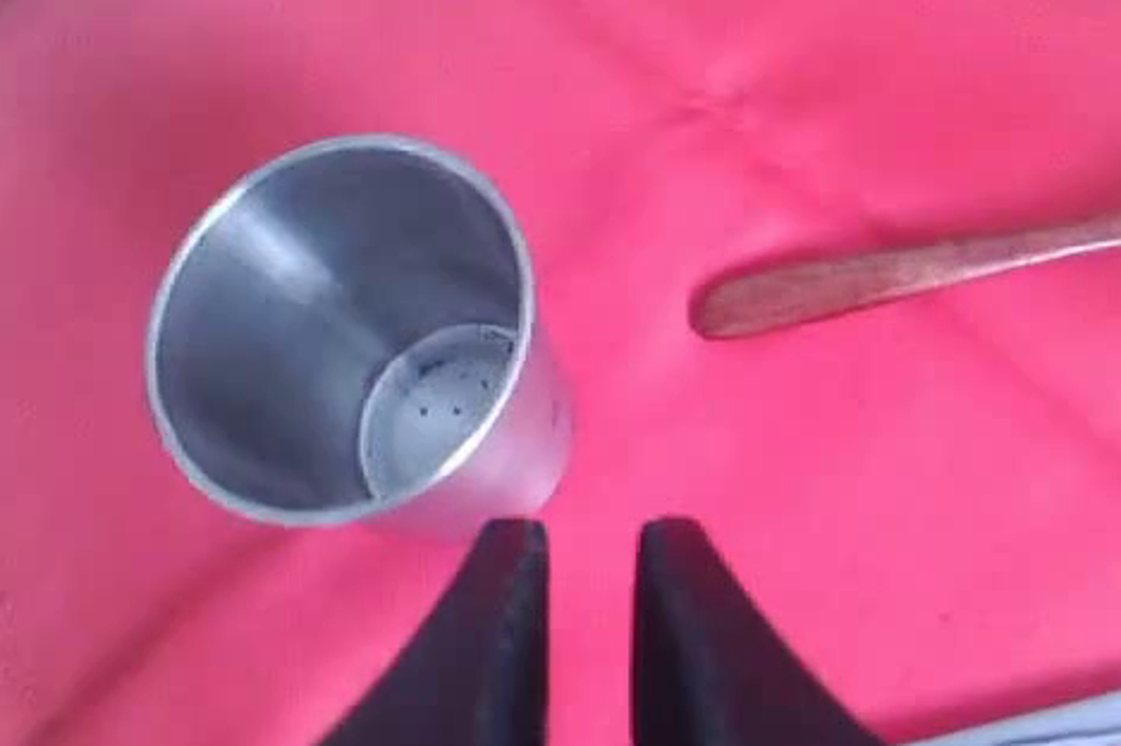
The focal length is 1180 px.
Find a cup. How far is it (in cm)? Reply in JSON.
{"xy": [347, 359], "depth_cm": 29.1}
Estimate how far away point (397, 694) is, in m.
0.08
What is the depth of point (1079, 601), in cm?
24.4
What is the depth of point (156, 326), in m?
0.23
